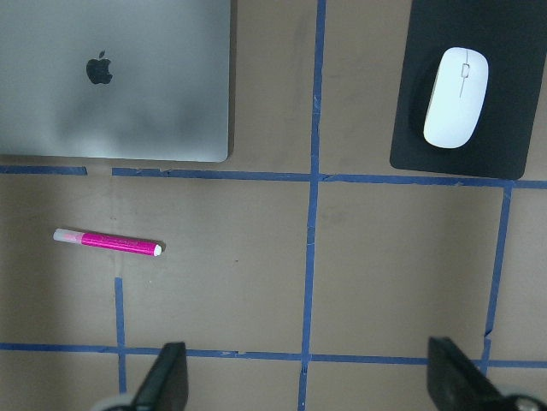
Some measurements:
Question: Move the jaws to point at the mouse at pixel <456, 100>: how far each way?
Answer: Right by 0.192 m and up by 0.149 m

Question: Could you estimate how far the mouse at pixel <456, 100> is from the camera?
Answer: ~0.446 m

